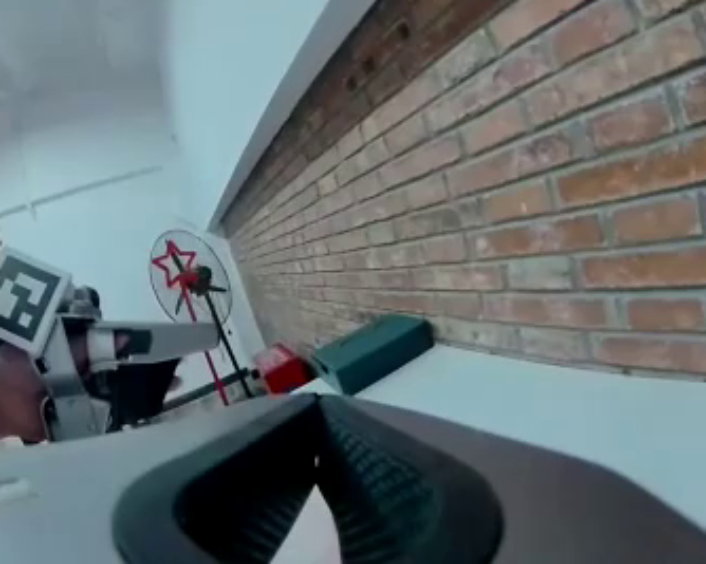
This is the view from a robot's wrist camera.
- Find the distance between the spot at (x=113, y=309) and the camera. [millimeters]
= 2272
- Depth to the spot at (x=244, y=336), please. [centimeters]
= 276.2
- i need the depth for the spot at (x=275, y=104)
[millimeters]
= 712
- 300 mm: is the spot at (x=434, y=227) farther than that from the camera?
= yep
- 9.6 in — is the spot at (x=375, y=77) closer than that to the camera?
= nope
